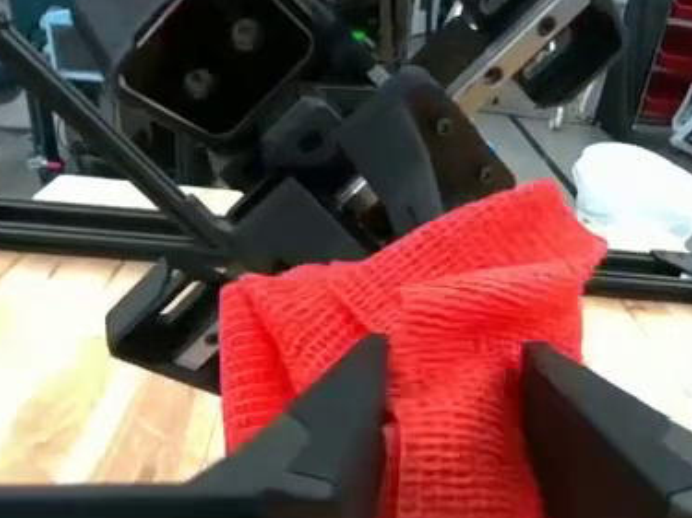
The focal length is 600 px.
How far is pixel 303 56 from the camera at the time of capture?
0.163 m

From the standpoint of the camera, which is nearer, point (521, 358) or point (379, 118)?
point (521, 358)

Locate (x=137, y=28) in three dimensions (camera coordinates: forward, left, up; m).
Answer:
(0.145, 0.048, 0.054)

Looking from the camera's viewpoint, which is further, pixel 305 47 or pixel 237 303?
pixel 305 47

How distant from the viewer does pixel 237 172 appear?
17.5 cm

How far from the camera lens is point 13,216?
1.938 ft

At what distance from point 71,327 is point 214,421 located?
152 mm

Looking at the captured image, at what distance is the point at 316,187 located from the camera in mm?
166

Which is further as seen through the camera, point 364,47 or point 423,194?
point 364,47

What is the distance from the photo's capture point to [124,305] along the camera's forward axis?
7.53 inches

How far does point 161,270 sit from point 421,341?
116 mm

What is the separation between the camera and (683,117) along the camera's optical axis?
309.1 cm

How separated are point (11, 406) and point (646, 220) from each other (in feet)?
5.188

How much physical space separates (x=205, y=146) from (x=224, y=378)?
78mm

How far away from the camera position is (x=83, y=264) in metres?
0.549

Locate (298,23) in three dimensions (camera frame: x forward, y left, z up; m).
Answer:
(0.157, 0.012, 0.061)

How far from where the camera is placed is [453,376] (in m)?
0.098

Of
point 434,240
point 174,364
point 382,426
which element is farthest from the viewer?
point 174,364

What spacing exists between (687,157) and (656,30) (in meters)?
0.918

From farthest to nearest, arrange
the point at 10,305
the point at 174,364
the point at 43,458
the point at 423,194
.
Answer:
1. the point at 10,305
2. the point at 43,458
3. the point at 174,364
4. the point at 423,194

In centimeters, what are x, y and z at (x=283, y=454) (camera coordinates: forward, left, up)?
(6.5, 0.7, -2.1)

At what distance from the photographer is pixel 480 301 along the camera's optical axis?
101mm

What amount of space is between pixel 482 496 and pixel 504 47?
0.123 meters
